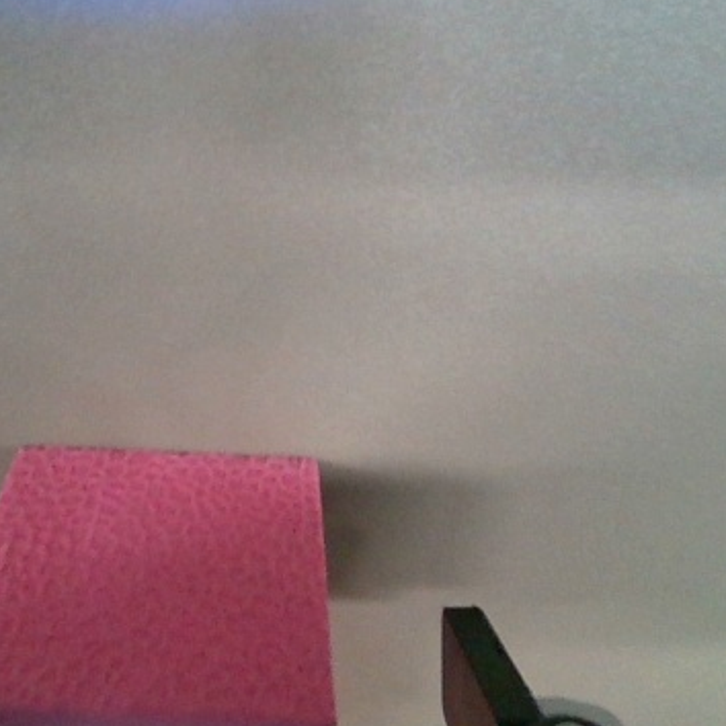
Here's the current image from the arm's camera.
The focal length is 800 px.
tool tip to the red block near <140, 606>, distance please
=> Around 0.040 metres.
